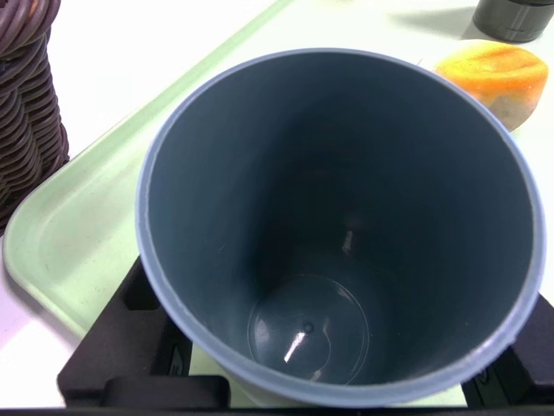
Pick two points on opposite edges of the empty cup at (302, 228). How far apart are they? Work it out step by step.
True size ≈ 8.3 cm
Opposite edges: (136, 228), (545, 228)
Size in pixels = 545 − 136 = 409 px
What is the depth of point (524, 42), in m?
0.257
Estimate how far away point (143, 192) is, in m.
0.079
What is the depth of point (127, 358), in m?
0.082
